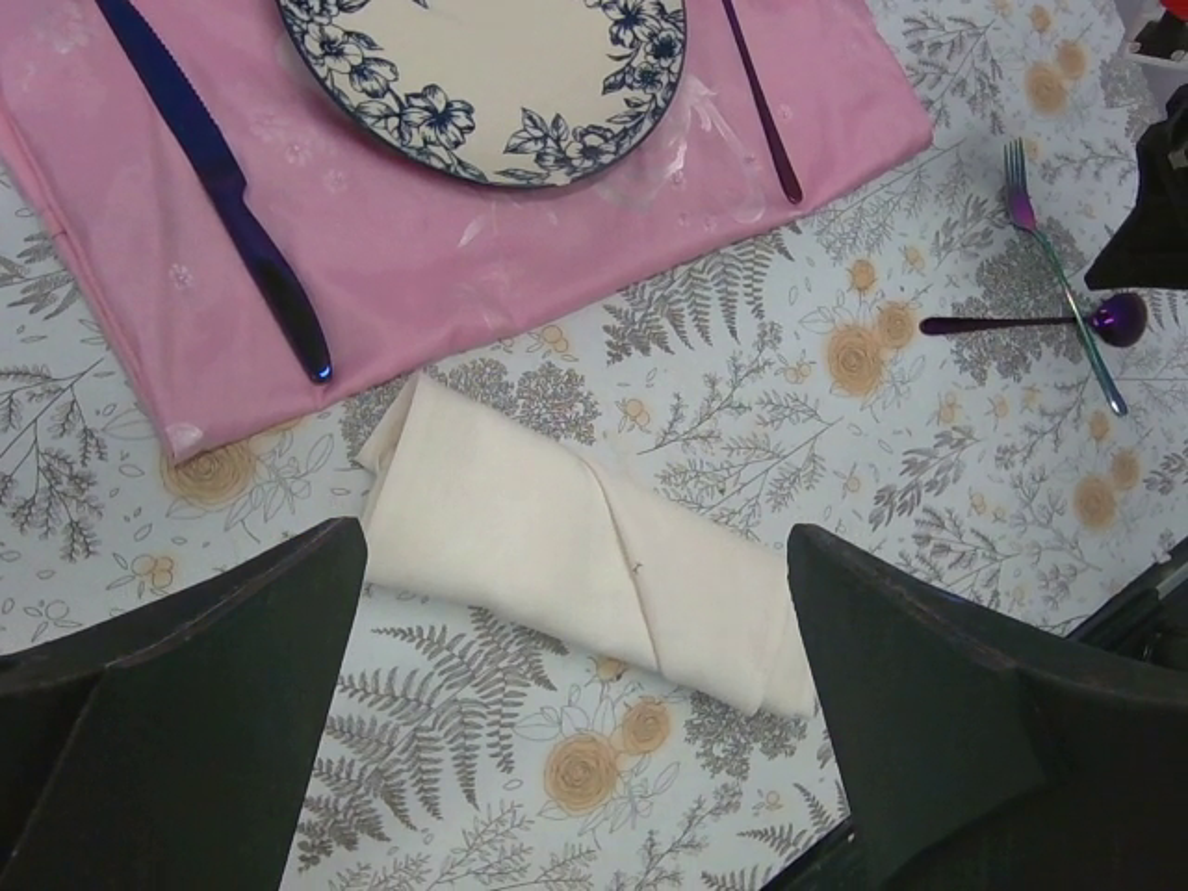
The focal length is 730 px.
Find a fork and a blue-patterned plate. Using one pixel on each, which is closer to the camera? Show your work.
Fork: pixel (1021, 208), depth ≈ 50.8 cm
Blue-patterned plate: pixel (522, 93), depth ≈ 38.5 cm
Comparison: 38.5 < 50.8
Closer: blue-patterned plate
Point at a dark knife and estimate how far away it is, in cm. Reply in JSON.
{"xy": [171, 91], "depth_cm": 33.4}
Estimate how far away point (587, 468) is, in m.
0.357
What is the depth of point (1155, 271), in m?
0.442
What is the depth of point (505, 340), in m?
0.380
